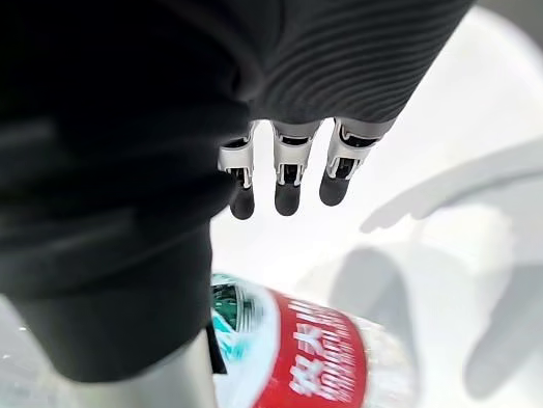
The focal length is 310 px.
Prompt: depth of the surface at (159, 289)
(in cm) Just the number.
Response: 6.0

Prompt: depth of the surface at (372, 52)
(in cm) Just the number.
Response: 6.7

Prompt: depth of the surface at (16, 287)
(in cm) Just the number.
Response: 5.0

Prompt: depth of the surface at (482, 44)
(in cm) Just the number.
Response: 20.6

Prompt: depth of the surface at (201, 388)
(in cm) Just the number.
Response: 7.8

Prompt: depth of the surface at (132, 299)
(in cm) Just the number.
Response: 5.8

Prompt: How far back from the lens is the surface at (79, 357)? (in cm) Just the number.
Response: 6.0

